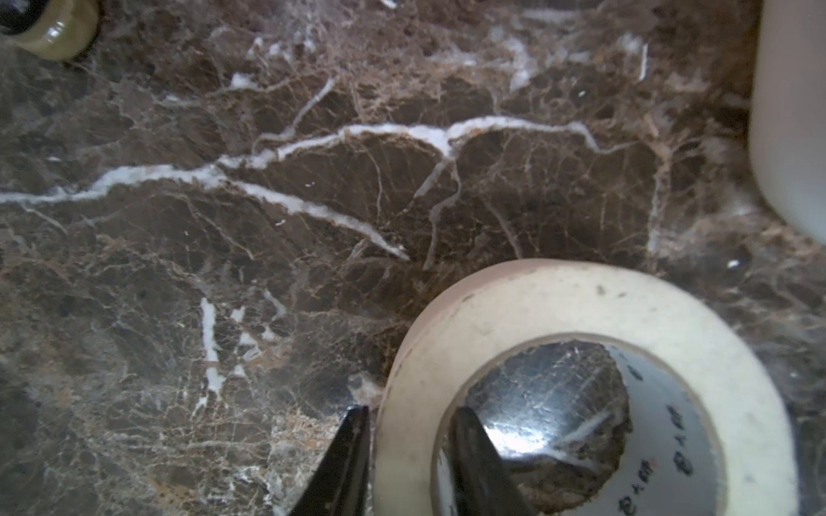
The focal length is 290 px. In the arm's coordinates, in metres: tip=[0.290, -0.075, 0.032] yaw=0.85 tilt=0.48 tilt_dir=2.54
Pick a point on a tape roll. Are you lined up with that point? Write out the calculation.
Tape roll: pixel (710, 437)
Where the gripper would land: (410, 421)
Gap right in the image ≈ 0.082 m
Gap up in the image ≈ 0.005 m, after correcting for the viewing angle (in raw pixels, the point is below the landing spot)
Image right, in the arm's axes = (cos(yaw), sin(yaw)) = (cos(0.85), sin(0.85)) = (0.660, 0.751)
Image up, in the arm's axes = (-sin(yaw), cos(yaw)) = (-0.751, 0.660)
Move = gap right × image right + gap up × image up = 0.082 × (0.660, 0.751) + 0.005 × (-0.751, 0.660) = (0.050, 0.065) m
New position = tip + move = (0.290, -0.075) + (0.050, 0.065) = (0.340, -0.010) m
Distance to move = √(0.050² + 0.065²) = 0.082 m
Lined up (within 0.02 m)? 0.082 ≥ 0.02, so no
